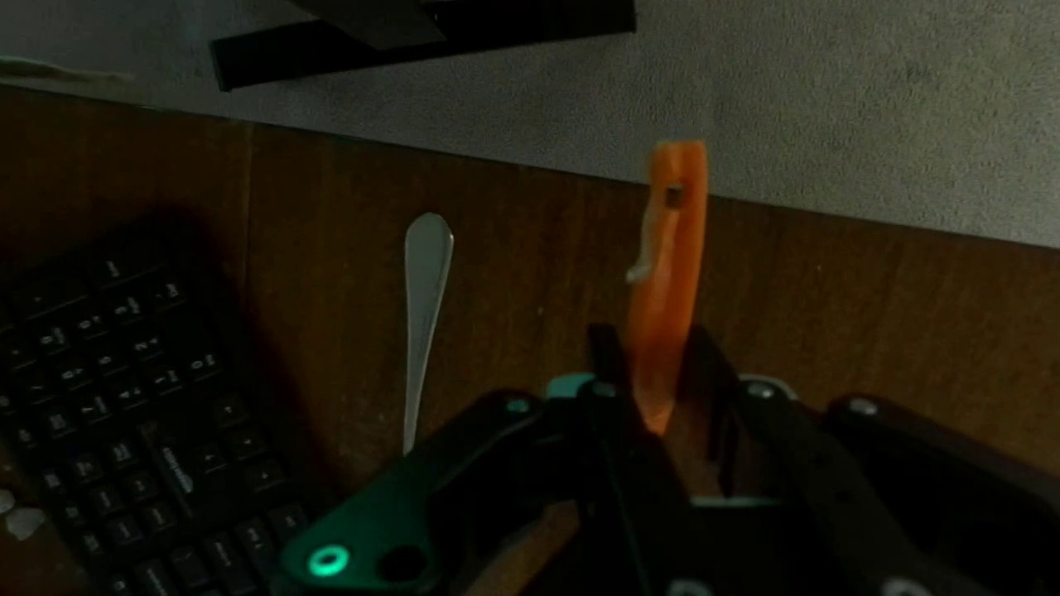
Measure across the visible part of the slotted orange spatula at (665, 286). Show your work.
Physical span ~ 1.8 cm
Edges: (627, 281), (697, 291)
Span in pixels = sqrt((697 - 627)**2 + (291 - 281)**2) = 71 px
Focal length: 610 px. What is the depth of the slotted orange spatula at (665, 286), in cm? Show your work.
Depth = focal length * physical span / span in pixels = 610 * 1.8 / 71 = 15.5 cm
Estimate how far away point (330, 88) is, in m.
1.01
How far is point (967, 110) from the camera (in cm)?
102.0
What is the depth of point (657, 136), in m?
1.03
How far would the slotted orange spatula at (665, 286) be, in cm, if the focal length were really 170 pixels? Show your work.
Depth = focal length * physical span / span in pixels = 170 * 1.8 / 71 = 4.3 cm
